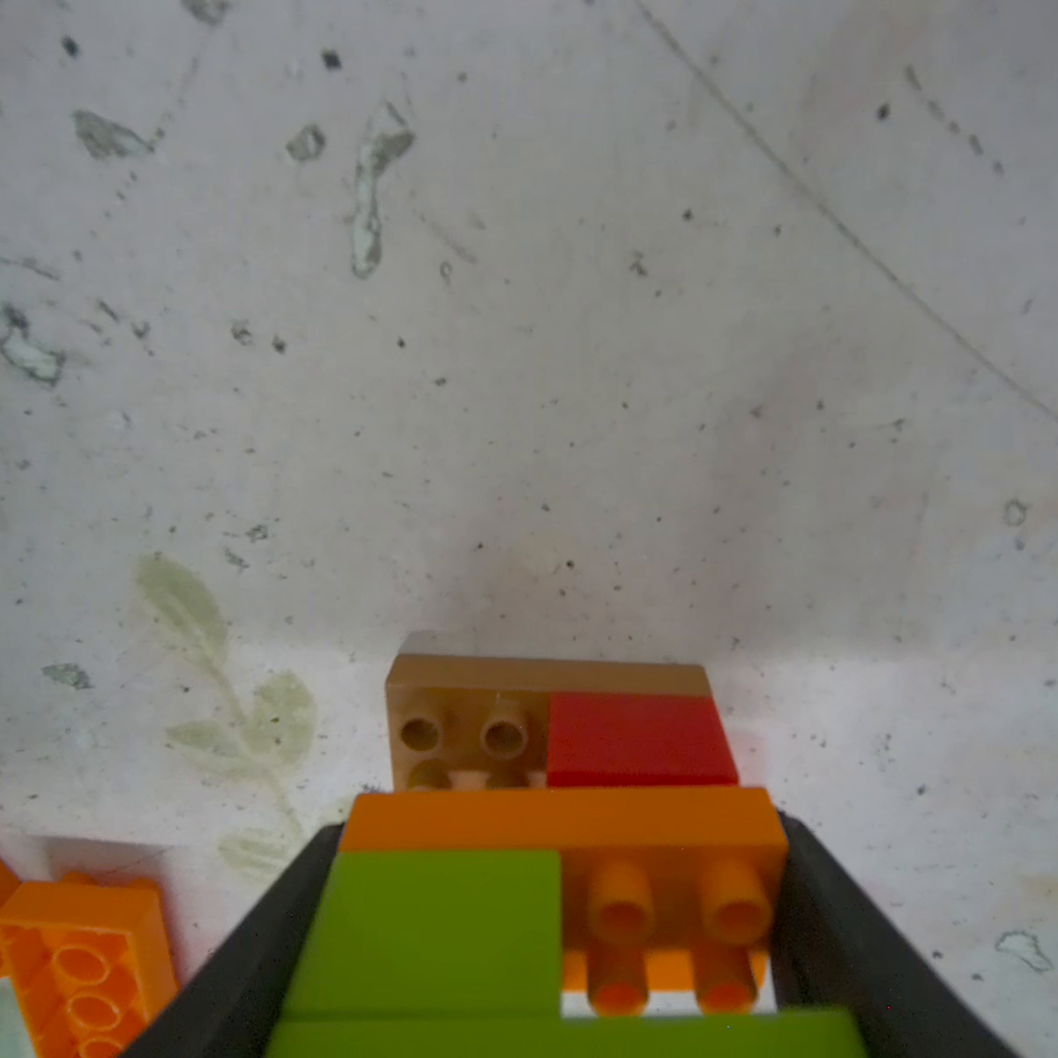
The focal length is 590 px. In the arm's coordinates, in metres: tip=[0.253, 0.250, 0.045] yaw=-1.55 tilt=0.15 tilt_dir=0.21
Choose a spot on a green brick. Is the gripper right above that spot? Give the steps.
Green brick: at (435, 935)
Where the gripper would land: (557, 855)
Gap right in the picture ≈ -0.015 m
Gap up in the picture ≈ 0.009 m (measured parallel to the ground, though from here the point appears below the landing spot)
Picture right, in the arm's axes = (cos(yaw), sin(yaw)) = (cos(-1.55), sin(-1.55)) = (0.021, -1.000)
Picture up, in the arm's axes = (-sin(yaw), cos(yaw)) = (1.000, 0.021)
Move = gap right * picture right + gap up * picture up = -0.015 * (0.021, -1.000) + 0.009 * (1.000, 0.021) = (0.009, 0.015) m
Target = tip + move = (0.253, 0.250) + (0.009, 0.015) = (0.262, 0.265) m
Length of the move = sqrt(0.009^2 + 0.015^2) = 0.017 m
Lined up (within 0.02 m)? 0.017 < 0.02, so yes
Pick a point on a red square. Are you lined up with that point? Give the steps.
Red square: at (623, 740)
Where the gripper would land: (557, 855)
Gap right in the picture ≈ 0.011 m
Gap up in the picture ≈ 0.011 m
Picture right, in the arm's axes = (cos(yaw), sin(yaw)) = (cos(-1.55), sin(-1.55)) = (0.021, -1.000)
Picture up, in the arm's axes = (-sin(yaw), cos(yaw)) = (1.000, 0.021)
Move = gap right * picture right + gap up * picture up = 0.011 * (0.021, -1.000) + 0.011 * (1.000, 0.021) = (0.011, -0.011) m
Target = tip + move = (0.253, 0.250) + (0.011, -0.011) = (0.264, 0.239) m
Length of the move = sqrt(0.011^2 + (-0.011)^2) = 0.016 m
Lined up (within 0.02 m)? 0.016 < 0.02, so yes
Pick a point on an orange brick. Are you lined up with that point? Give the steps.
Orange brick: at (82, 935)
Where the gripper would land: (557, 855)
Gap right in the picture ≈ -0.111 m
Gap up in the picture ≈ -0.053 m
Picture right, in the arm's axes = (cos(yaw), sin(yaw)) = (cos(-1.55), sin(-1.55)) = (0.021, -1.000)
Picture up, in the arm's axes = (-sin(yaw), cos(yaw)) = (1.000, 0.021)
Move = gap right * picture right + gap up * picture up = -0.111 * (0.021, -1.000) + (-0.053) * (1.000, 0.021) = (-0.055, 0.110) m
Target = tip + move = (0.253, 0.250) + (-0.055, 0.110) = (0.198, 0.360) m
Length of the move = sqrt((-0.055)^2 + 0.110^2) = 0.123 m
Lined up (within 0.02 m)? 0.123 >= 0.02, so no
